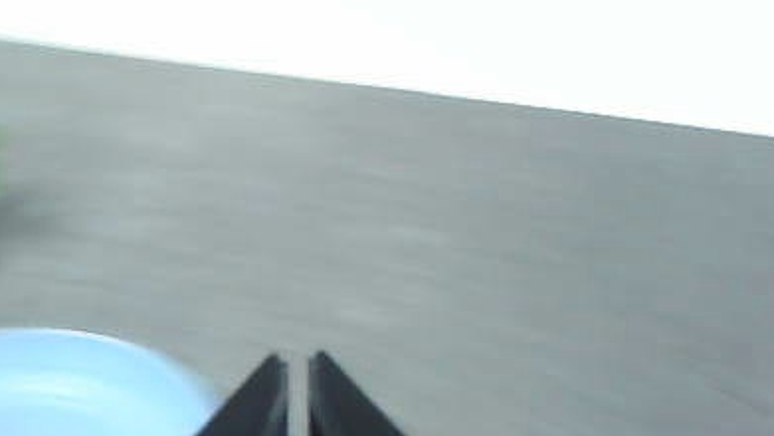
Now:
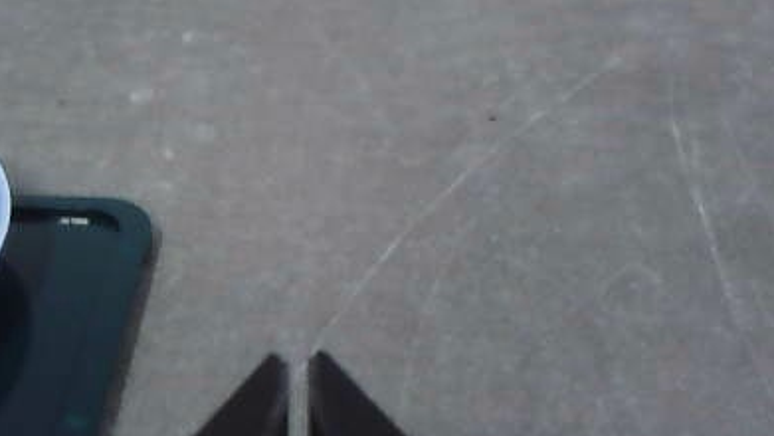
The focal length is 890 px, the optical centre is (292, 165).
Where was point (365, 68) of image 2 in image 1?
[621, 309]
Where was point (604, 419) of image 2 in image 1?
out of view
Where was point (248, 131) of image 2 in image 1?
[493, 392]
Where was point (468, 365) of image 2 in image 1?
out of view
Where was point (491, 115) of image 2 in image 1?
[766, 406]
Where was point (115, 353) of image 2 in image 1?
out of view
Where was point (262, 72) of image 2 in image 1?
[509, 302]
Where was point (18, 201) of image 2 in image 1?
out of view
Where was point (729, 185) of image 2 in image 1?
out of view
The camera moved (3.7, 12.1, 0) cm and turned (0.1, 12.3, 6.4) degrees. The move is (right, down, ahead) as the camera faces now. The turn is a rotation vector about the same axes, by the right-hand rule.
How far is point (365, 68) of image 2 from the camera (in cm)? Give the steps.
In image 1: (621, 309)
Lens distortion: small
With the camera's turn undone = (621, 309) rotated by (-0.1, -12.3, -6.4) degrees = (430, 277)
Shift in y = 277 - 68 = 209 px
Pixels from centre = 277 - 165 = 112 px
Depth = (focal length * move down - pixels from centre * move ahead) / shift = (890 * 12.1 - 112 * 0) / 209 = (10769 - 0) / 209 = 10769 / 209 = 51.5 cm
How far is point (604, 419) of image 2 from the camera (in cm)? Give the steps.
In image 1: out of view, so can't triangulate
Estimated depth: about 29.0 cm
